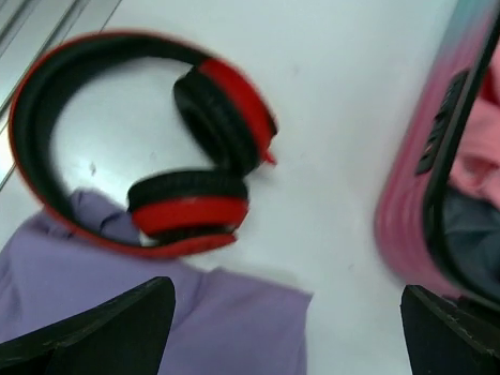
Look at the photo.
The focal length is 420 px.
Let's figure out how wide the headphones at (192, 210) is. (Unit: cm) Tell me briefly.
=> For the headphones at (192, 210), the width is 17.6 centimetres.
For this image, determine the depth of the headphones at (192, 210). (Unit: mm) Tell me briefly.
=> Seen from the camera, the headphones at (192, 210) lies at a depth of 280 millimetres.
